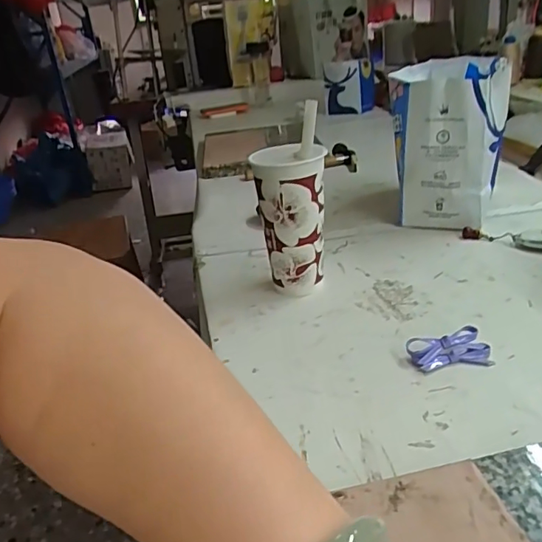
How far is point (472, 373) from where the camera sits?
0.501 metres

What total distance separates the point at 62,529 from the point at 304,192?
3.555ft

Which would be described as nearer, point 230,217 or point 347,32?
point 230,217

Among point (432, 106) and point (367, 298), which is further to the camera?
point (432, 106)

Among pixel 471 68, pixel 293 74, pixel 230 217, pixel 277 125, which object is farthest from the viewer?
pixel 293 74

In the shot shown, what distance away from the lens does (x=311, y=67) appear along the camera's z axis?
2258 mm

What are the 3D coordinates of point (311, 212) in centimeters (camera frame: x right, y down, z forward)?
(4.7, -6.7, 61.7)

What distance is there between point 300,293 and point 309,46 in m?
1.791

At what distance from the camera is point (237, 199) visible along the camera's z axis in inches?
41.46

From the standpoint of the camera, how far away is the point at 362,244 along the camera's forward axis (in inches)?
31.16

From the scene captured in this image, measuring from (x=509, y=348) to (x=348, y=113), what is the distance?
1317 mm

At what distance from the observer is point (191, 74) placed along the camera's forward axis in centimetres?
229.7

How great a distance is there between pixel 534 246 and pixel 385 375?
1.106 feet

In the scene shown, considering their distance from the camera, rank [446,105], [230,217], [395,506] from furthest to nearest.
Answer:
[230,217] → [446,105] → [395,506]

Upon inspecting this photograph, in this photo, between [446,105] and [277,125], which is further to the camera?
[277,125]

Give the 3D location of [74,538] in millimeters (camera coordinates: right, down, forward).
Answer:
(-445, 607, 1225)

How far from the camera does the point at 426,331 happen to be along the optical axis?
1.880 ft

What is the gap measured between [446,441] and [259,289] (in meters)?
0.322

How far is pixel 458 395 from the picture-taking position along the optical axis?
0.476 m

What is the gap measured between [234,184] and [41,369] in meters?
0.981

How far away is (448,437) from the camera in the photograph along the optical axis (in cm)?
43.4

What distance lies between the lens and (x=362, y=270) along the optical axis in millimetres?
698

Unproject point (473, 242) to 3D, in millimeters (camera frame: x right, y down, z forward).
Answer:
(285, -40, 758)
